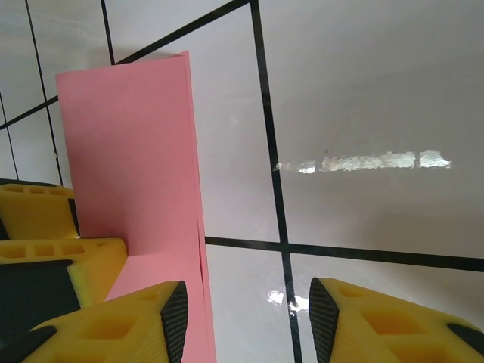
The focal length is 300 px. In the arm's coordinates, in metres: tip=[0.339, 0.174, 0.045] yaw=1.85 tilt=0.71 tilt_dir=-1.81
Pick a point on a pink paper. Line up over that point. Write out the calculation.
Pink paper: pixel (134, 211)
Going straight down, the gripper lands at: (299, 259)
Offset right in the image ≈ -0.098 m
Offset up in the image ≈ 0.009 m
Image right, in the arm's axes = (cos(yaw), sin(yaw)) = (cos(1.85), sin(1.85)) = (-0.276, 0.961)
Image up, in the arm's axes = (-sin(yaw), cos(yaw)) = (-0.961, -0.276)
Move = offset right * image right + offset up * image up = -0.098 * (-0.276, 0.961) + 0.009 * (-0.961, -0.276) = (0.018, -0.097) m
Target = tip + move = (0.339, 0.174) + (0.018, -0.097) = (0.357, 0.077) m
Distance to move = sqrt(0.018^2 + (-0.097)^2) = 0.099 m
Lined up before moving (within 0.02 m)? 0.099 >= 0.02, so no
